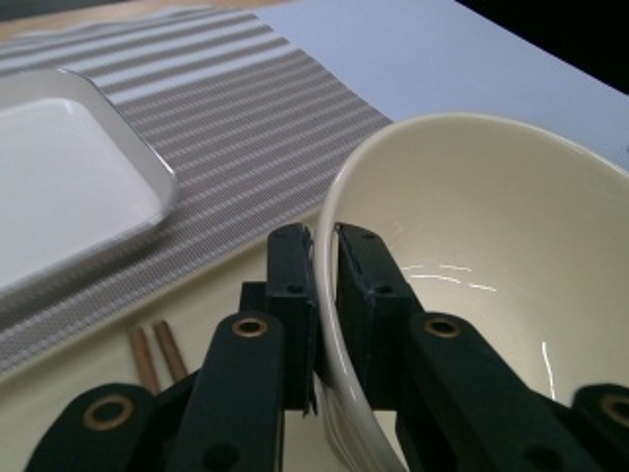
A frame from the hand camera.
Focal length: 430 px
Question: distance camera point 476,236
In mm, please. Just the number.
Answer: 167

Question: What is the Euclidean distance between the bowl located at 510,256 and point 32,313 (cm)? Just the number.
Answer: 20.0

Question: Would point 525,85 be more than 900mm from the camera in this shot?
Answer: No.

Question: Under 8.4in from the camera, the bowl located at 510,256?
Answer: Yes.

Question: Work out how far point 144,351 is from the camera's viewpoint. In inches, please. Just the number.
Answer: 6.8

